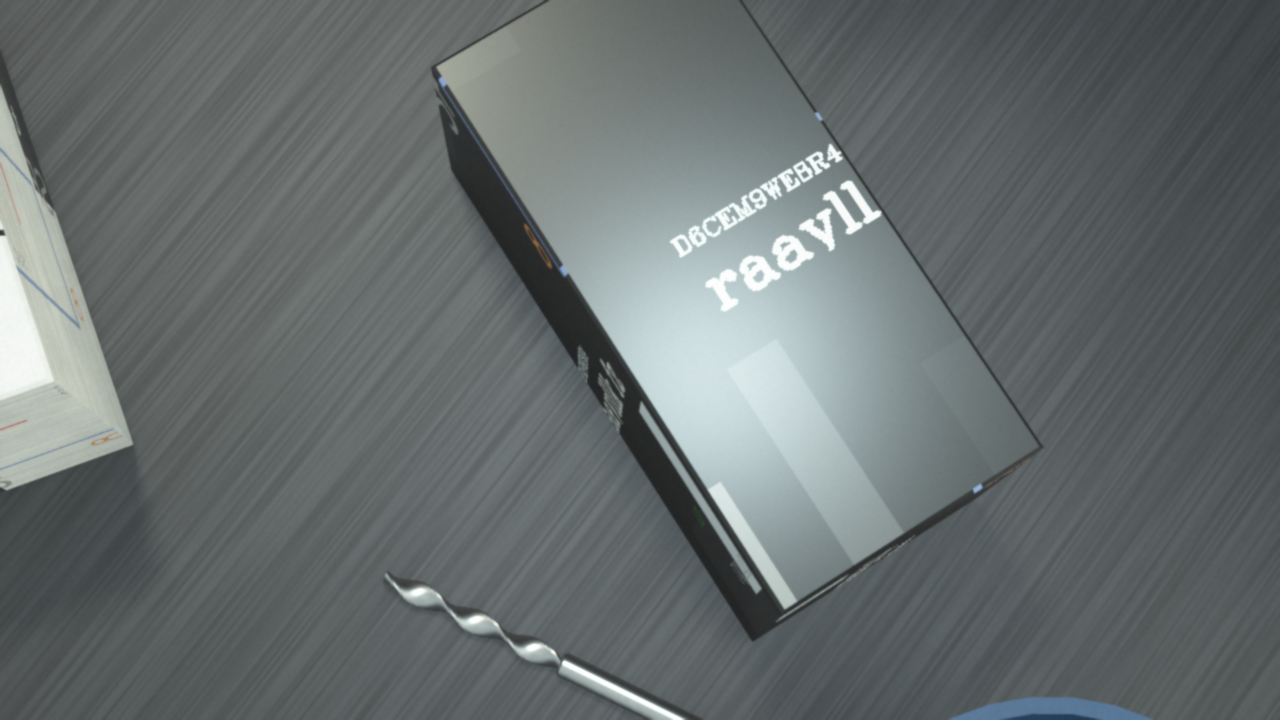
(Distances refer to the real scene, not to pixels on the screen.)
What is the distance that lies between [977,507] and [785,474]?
88 mm

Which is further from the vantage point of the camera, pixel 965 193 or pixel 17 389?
pixel 965 193

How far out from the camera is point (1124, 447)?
1.565 ft

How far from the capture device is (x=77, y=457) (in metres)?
0.46

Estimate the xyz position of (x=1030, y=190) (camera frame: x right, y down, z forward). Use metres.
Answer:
(0.090, -0.039, 0.489)

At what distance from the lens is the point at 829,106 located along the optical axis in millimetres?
491

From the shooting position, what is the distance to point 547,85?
415mm

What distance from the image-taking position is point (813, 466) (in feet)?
1.32

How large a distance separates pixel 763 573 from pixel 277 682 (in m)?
0.12

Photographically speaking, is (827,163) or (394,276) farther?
(394,276)

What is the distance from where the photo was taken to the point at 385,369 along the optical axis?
47.6 cm

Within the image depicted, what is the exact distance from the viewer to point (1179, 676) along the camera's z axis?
46.7cm

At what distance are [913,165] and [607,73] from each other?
0.333 ft

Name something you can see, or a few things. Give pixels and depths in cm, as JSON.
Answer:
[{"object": "box", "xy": [726, 290], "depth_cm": 40.8}]

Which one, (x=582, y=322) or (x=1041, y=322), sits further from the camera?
(x=1041, y=322)

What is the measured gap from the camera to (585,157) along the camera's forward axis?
41.2cm

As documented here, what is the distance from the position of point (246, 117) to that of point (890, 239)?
162 mm

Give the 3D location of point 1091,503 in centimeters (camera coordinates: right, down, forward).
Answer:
(10.1, 3.2, 47.4)
